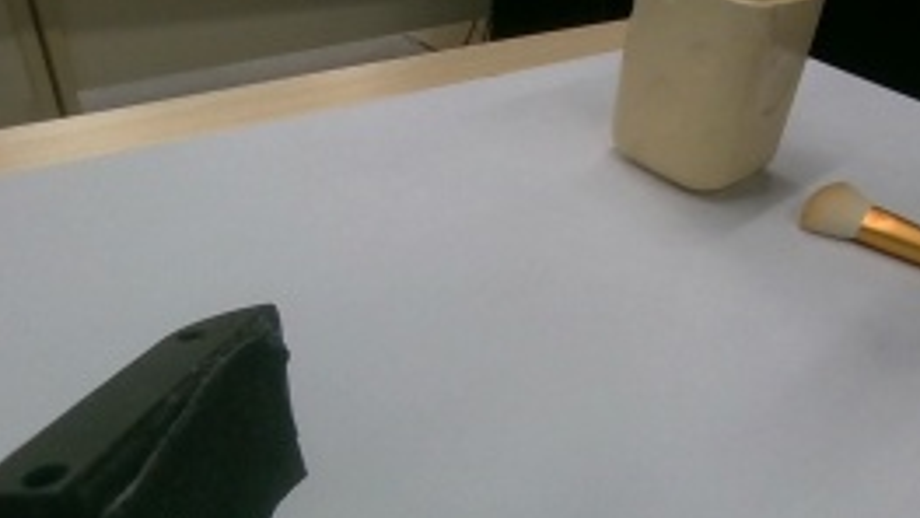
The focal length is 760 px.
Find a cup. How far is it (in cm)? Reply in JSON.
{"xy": [722, 19], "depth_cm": 36.4}
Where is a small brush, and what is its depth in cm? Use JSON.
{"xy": [841, 215], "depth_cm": 39.8}
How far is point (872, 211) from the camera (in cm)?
39.9
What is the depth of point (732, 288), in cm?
35.3
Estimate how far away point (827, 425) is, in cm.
28.7
